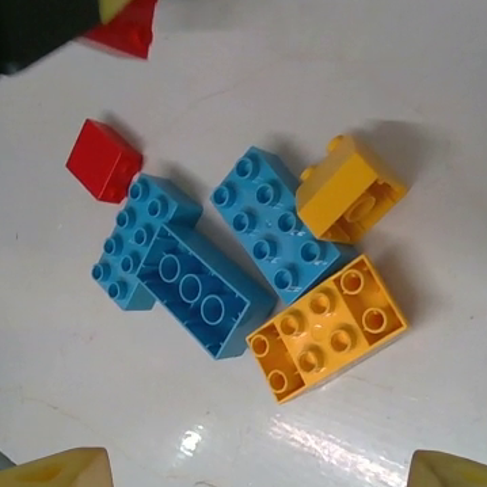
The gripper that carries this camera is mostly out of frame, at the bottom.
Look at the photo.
Guess how far the small red plastic brick at pixel (106,163) is from the lens.

roughly 285 millimeters

The gripper tips — how far from the red lego at pixel (126,34)?

roughly 188 millimeters

Do we move right or left to line up with the small red plastic brick at pixel (106,163)?

left

wrist camera vertical offset from the tool axis to the small red plastic brick at pixel (106,163)

up by 2 millimeters

